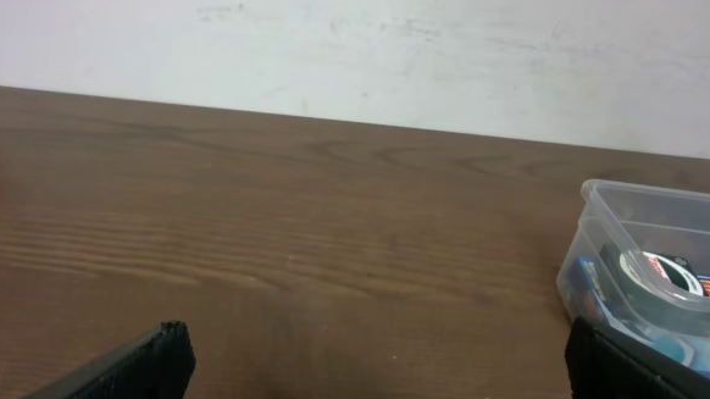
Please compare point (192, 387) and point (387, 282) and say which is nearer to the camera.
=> Point (192, 387)
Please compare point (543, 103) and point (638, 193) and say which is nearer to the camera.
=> Point (638, 193)
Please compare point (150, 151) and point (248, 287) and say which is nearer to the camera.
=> Point (248, 287)
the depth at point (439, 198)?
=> 45.0 cm
